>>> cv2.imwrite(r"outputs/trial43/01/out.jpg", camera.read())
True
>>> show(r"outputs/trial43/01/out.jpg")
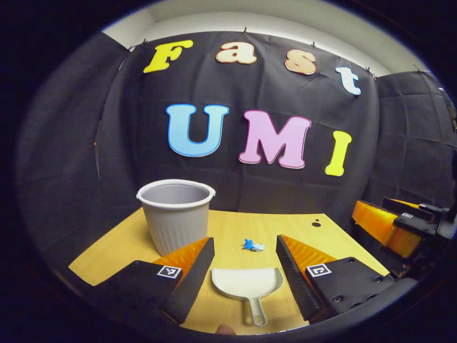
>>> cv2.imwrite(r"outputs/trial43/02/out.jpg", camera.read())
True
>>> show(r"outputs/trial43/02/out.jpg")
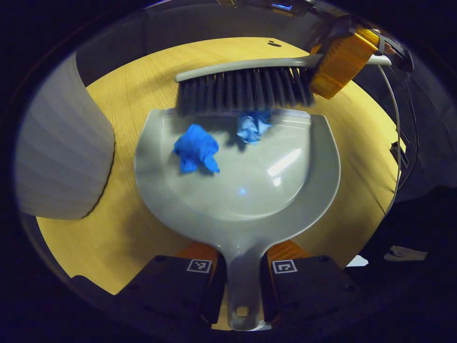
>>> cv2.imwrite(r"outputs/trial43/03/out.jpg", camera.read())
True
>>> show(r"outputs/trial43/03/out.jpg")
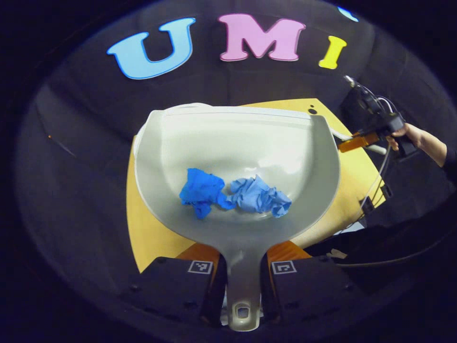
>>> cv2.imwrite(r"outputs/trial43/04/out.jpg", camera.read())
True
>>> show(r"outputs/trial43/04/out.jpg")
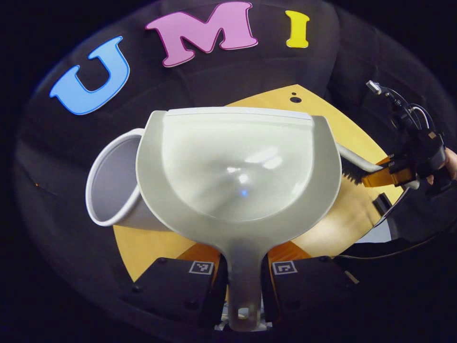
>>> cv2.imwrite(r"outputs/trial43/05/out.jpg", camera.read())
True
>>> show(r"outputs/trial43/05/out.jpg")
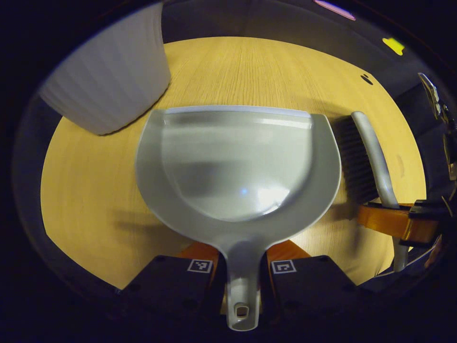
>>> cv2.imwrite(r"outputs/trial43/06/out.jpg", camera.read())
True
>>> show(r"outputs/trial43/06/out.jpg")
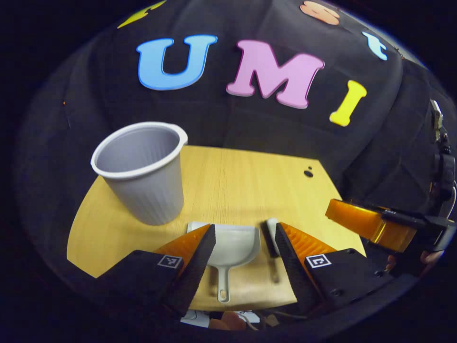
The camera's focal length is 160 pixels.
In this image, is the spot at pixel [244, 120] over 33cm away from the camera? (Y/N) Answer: Y
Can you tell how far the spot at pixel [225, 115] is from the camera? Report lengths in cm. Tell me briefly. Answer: 42.3cm or so.
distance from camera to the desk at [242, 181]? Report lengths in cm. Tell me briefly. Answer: The desk at [242, 181] sits about 48.2cm away.
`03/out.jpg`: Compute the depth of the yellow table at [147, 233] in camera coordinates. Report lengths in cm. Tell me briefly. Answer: It's about 41.8cm away.
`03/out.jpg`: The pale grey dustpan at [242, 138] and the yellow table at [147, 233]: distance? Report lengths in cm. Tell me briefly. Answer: Straight line: 47.4cm.
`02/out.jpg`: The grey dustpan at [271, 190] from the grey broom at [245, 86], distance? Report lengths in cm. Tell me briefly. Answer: Somewhere around 12.5cm.
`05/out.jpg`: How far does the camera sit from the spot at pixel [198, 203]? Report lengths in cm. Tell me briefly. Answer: The camera is 14.9cm from the spot at pixel [198, 203].
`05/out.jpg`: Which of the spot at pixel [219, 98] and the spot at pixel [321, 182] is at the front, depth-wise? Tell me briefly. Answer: That would be the spot at pixel [321, 182].
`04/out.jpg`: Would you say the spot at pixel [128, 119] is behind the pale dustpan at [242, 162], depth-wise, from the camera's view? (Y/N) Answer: Y
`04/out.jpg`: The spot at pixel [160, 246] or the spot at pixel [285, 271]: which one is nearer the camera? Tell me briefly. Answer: The spot at pixel [285, 271], by the look of it.
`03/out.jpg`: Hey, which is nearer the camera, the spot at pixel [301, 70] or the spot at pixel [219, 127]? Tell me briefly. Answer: The nearer one is the spot at pixel [219, 127].
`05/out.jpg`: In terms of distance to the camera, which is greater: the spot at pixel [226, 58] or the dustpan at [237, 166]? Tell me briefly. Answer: The spot at pixel [226, 58] is the farther one.
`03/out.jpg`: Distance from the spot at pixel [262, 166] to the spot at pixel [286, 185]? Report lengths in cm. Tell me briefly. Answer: It comes to 3.5cm.
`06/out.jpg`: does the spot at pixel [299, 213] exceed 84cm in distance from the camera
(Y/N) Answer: N
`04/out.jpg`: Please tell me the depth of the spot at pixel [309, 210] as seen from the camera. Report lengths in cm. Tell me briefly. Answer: It's 12.2cm away.
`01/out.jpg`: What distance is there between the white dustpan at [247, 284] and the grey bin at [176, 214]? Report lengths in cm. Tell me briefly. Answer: 27.6cm or so.
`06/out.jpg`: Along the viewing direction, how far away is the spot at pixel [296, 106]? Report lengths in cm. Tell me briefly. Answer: About 40.0cm from the camera.
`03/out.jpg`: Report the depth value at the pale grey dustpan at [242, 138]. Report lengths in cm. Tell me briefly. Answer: Approximately 16.2cm.
